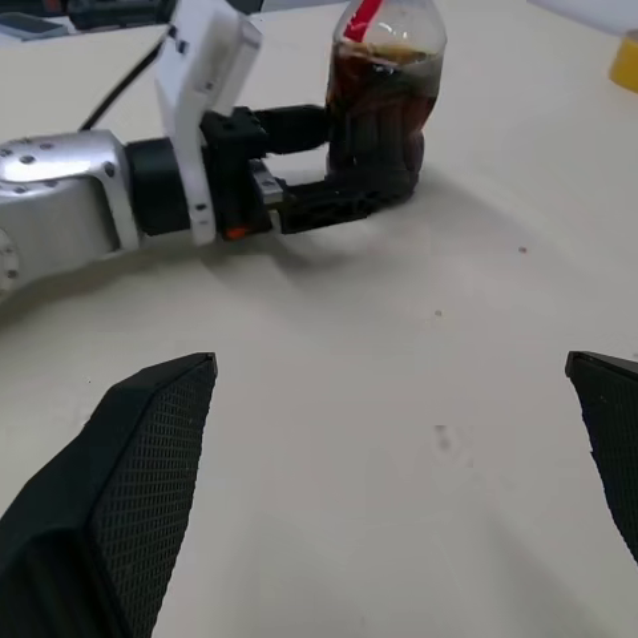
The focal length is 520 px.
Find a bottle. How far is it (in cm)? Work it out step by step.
Location: (388, 49)
Endpoints: (328, 80), (438, 92)
Size in pixels = sqrt((438 - 328)**2 + (92 - 80)**2) = 111 px
Actual size ~ 6.3 cm
Depth = focal length * actual size / size in pixels = 520 * 6.3 / 111 = 29.5 cm
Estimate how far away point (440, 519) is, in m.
0.199
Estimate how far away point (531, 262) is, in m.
0.307
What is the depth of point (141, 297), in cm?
27.3
